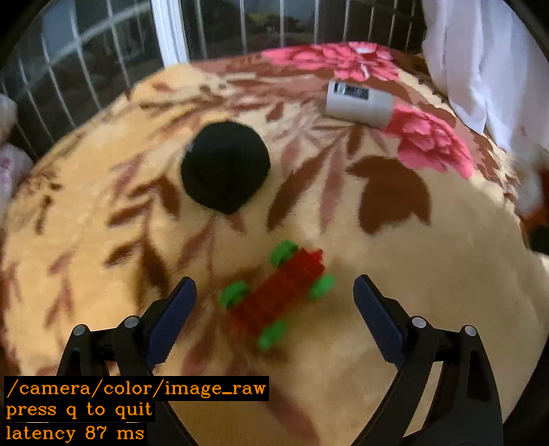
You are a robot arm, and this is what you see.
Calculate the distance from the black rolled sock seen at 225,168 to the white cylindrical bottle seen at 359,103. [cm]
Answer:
around 17.0 cm
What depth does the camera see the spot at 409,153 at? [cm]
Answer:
around 20.1 cm
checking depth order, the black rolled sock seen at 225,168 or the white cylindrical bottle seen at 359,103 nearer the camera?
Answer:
the black rolled sock
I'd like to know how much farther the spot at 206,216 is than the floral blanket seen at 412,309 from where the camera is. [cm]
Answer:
around 3.8 cm
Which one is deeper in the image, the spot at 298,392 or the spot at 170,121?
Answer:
the spot at 170,121
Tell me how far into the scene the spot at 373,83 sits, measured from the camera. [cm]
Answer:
around 30.8 cm
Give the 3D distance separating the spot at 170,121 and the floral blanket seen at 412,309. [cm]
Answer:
around 31.7 cm
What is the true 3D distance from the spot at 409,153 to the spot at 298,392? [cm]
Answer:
around 25.1 cm
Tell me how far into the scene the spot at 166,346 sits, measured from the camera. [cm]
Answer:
around 7.1 cm
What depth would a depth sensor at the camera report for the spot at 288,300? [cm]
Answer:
around 11.0 cm
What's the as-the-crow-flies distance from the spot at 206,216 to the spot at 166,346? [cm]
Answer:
around 9.8 cm
